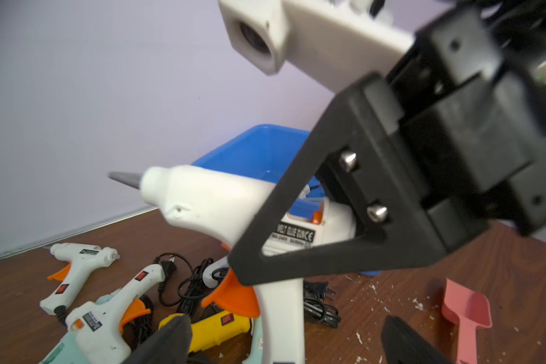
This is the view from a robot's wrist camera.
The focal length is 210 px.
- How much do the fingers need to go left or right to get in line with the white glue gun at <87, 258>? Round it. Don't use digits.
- thirty-two centimetres left
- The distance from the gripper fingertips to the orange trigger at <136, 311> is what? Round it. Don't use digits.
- twenty-six centimetres
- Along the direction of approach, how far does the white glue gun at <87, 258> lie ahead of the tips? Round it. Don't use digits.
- twenty centimetres
